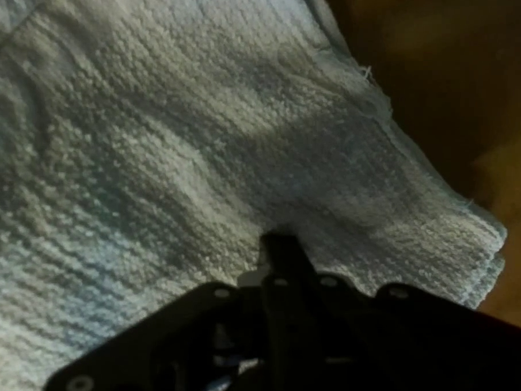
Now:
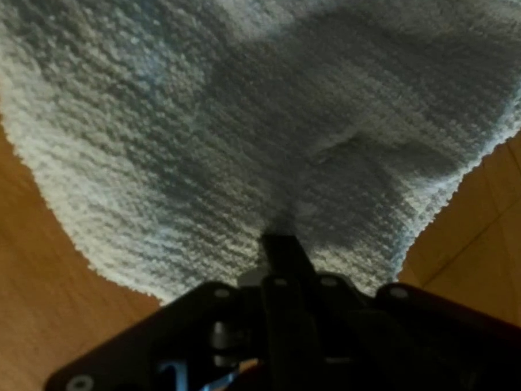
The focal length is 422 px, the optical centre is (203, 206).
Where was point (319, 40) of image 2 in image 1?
hidden
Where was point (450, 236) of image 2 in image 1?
out of view
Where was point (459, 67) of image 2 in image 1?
hidden
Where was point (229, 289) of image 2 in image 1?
on the gripper
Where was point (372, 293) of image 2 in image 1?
on the gripper
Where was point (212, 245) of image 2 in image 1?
out of view
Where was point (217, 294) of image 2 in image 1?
on the gripper
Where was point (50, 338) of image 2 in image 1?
out of view
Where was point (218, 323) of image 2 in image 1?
on the gripper
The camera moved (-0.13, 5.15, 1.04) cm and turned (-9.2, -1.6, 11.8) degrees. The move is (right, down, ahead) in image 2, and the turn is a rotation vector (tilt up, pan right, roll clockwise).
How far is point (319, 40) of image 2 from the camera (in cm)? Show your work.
Match in image 1: hidden, so can't triangulate
Depth: about 16.1 cm
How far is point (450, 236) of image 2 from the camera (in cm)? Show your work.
Match in image 1: out of view, so can't triangulate
Depth: about 20.5 cm
